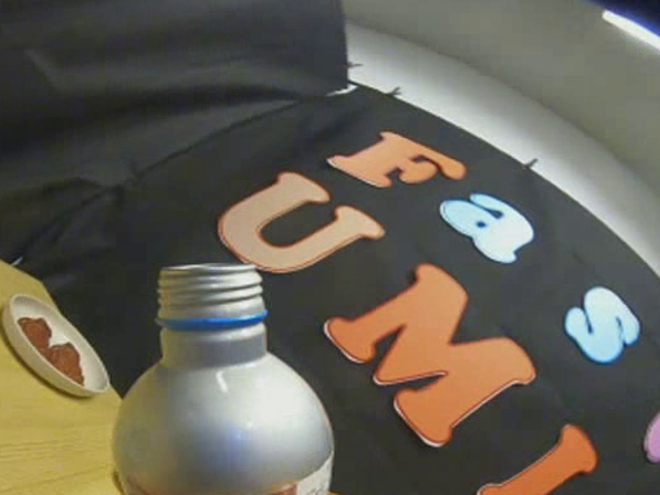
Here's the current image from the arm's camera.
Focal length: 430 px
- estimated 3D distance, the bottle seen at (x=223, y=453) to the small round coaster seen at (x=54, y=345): 0.554 meters
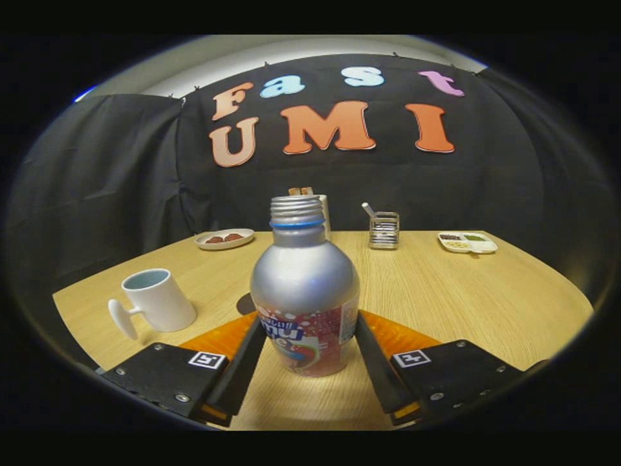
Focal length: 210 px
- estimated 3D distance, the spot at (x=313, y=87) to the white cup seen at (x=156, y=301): 0.964 meters
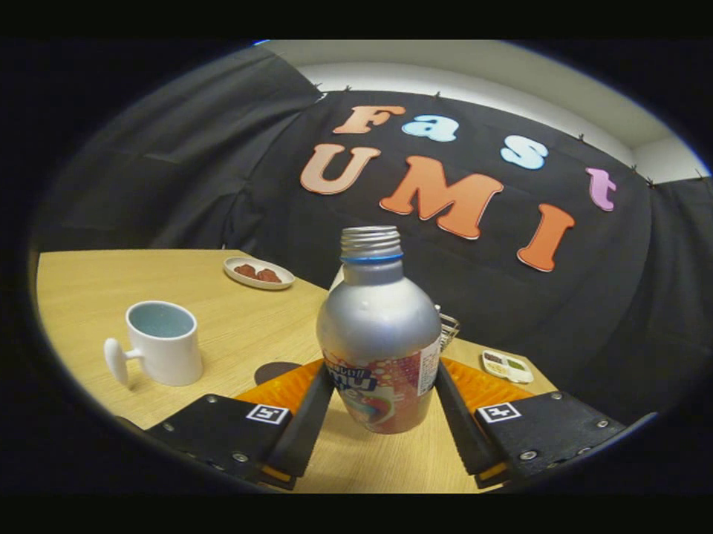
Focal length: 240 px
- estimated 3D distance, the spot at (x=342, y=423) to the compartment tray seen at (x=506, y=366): 0.541 meters
